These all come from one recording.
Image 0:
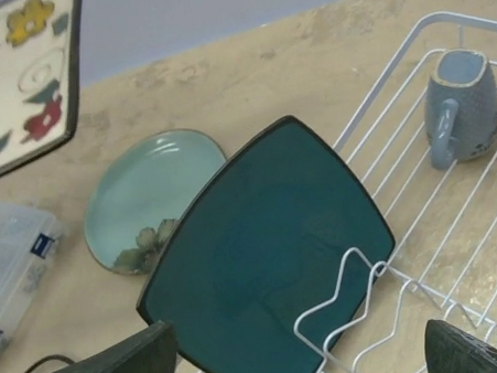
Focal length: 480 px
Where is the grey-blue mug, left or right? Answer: Right
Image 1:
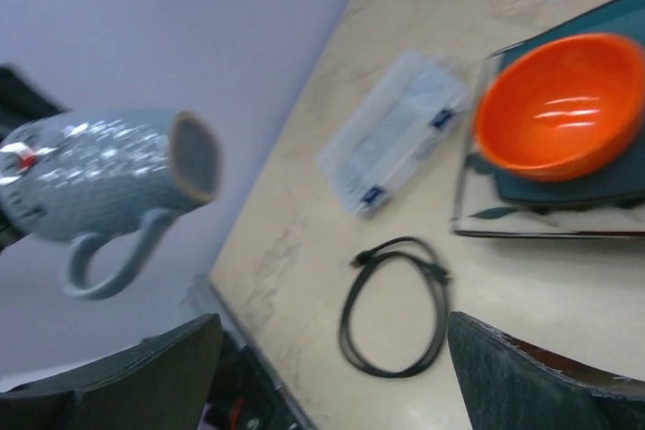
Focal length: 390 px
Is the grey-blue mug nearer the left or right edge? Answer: Left
